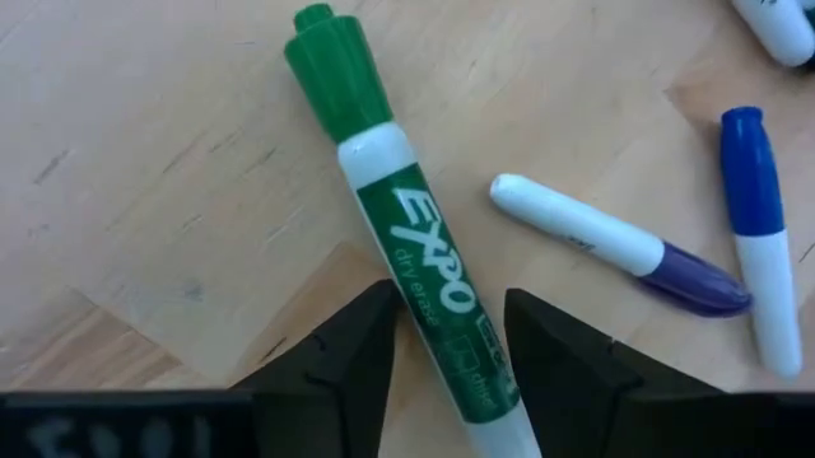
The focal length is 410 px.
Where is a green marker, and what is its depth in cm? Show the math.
Position in the image: (396, 248)
Edge pixels: (381, 252), (445, 221)
Size in the image = √((445 − 381)² + (252 − 221)²) = 71 px
Actual size ≈ 1.6 cm
Depth = focal length × actual size / size in the image = 410 × 1.6 / 71 = 9.2 cm
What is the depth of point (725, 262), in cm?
12.9
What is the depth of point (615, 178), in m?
0.119
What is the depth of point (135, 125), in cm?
9.0
